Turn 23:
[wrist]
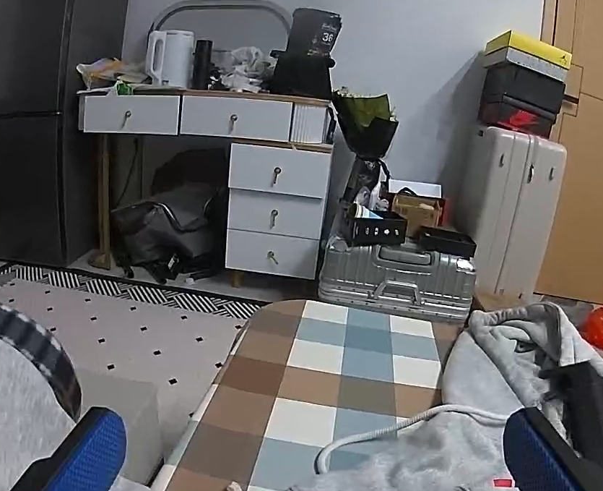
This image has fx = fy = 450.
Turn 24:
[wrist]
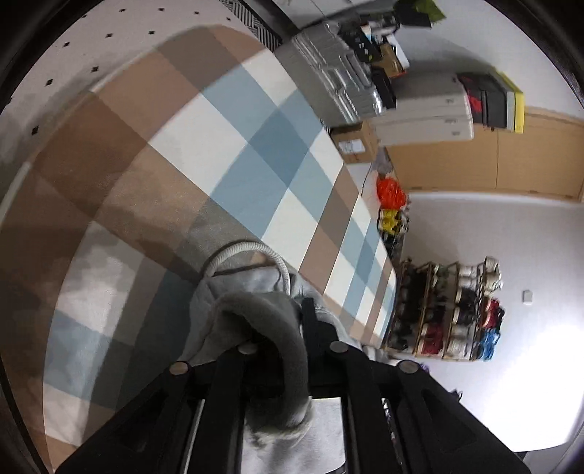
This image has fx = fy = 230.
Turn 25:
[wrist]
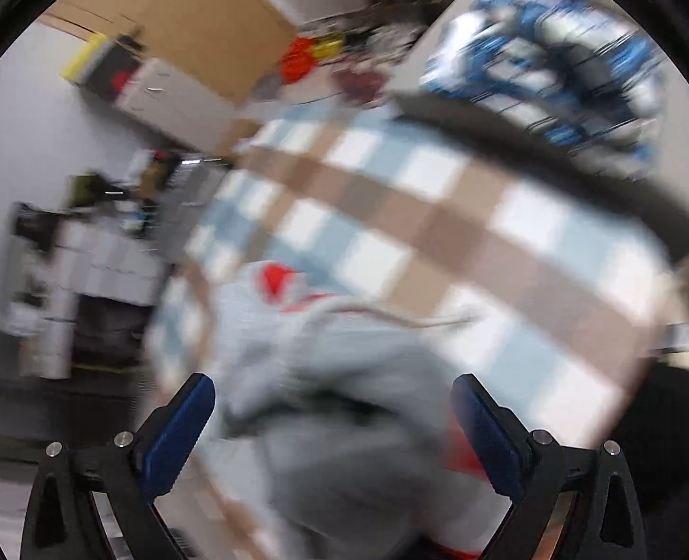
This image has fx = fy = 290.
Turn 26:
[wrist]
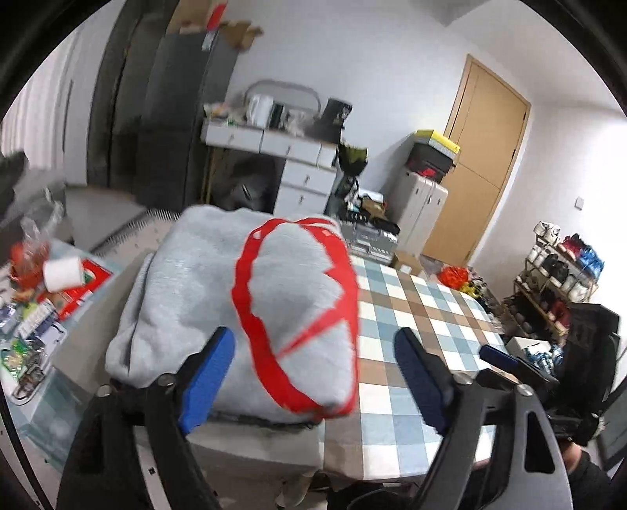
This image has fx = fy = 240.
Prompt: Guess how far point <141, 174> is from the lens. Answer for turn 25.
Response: 3.2 feet from the camera.

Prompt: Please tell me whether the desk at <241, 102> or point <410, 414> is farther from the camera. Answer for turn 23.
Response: The farther one is the desk at <241, 102>.

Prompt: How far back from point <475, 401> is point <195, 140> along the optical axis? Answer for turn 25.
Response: Looks like 3.4 feet.

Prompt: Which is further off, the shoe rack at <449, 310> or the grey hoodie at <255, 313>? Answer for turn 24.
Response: the shoe rack

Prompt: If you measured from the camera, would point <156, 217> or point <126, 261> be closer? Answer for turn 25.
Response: I'd say point <156, 217>.

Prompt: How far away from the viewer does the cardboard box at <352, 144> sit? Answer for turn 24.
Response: I'd estimate 3.2 feet.

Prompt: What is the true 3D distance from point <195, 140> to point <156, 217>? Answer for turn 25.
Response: Looks like 1.4 feet.

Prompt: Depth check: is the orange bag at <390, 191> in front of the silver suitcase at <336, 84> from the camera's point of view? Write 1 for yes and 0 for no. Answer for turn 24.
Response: 0

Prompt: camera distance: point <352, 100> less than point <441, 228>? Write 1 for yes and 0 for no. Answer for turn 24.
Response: 1

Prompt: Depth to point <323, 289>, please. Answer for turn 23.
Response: Somewhere near 4.3 feet.

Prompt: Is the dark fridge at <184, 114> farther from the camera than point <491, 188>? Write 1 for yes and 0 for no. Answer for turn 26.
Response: 0

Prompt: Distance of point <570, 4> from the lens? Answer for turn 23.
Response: Estimated at 4.9 feet.

